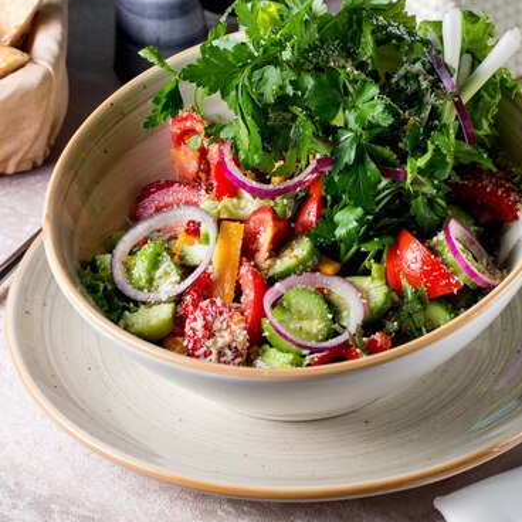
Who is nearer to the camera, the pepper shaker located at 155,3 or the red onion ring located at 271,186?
Closer: the red onion ring
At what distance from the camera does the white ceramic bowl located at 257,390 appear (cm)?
About 76.4 centimetres from the camera.
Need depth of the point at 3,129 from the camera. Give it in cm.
The point at 3,129 sits about 96.7 centimetres away.
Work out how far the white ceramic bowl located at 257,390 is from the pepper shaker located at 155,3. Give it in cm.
Roughly 32.6 centimetres.
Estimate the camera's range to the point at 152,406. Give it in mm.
Roughly 822 millimetres from the viewpoint.
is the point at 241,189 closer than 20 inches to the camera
nope
